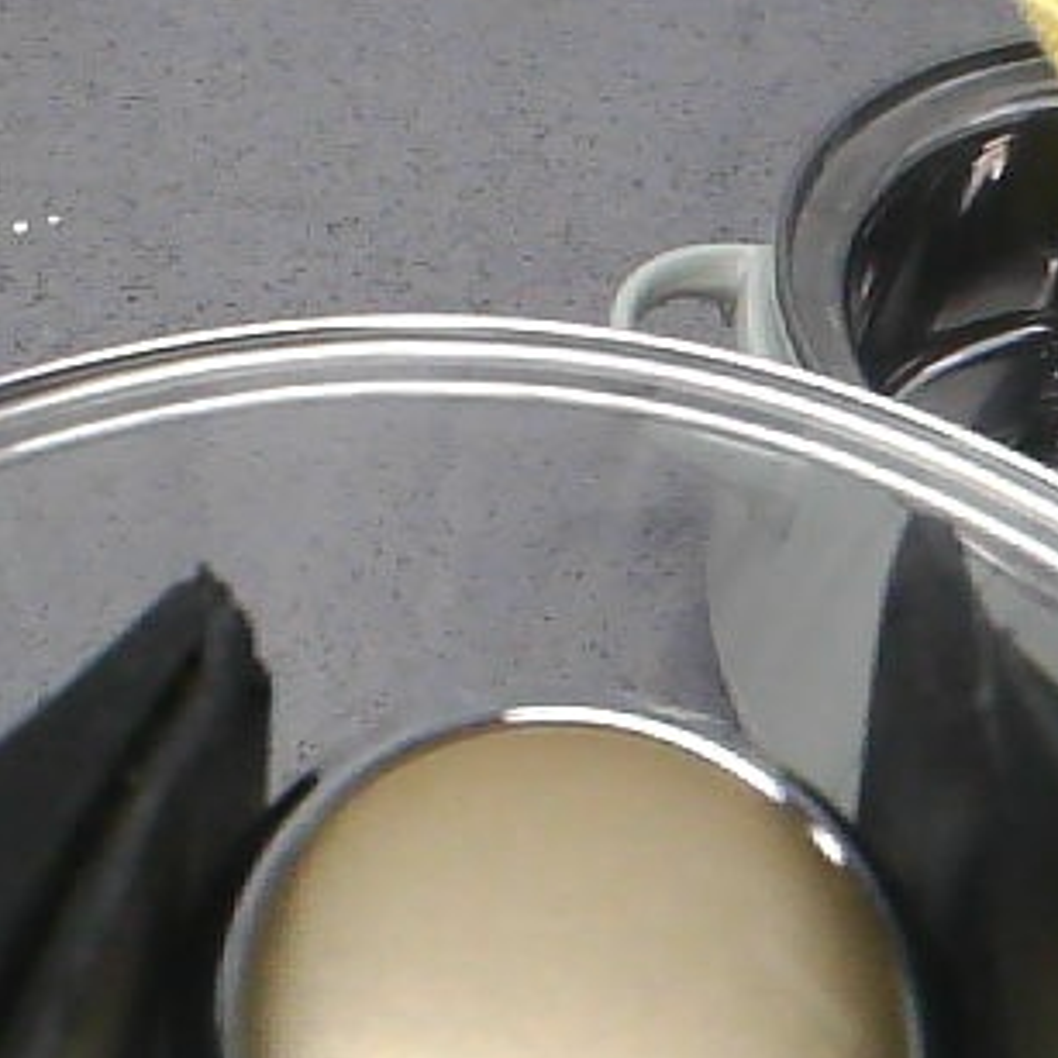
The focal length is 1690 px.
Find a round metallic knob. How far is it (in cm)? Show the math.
Pixel: (566, 959)
Edge pixels: (222, 973), (908, 973)
Size in pixels = 908 - 222 = 686 px
Actual size ~ 3.9 cm
Depth = focal length * actual size / size in pixels = 1690 * 3.9 / 686 = 9.6 cm
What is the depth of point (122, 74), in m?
0.68
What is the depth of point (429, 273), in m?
0.59
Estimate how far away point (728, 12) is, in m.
0.74
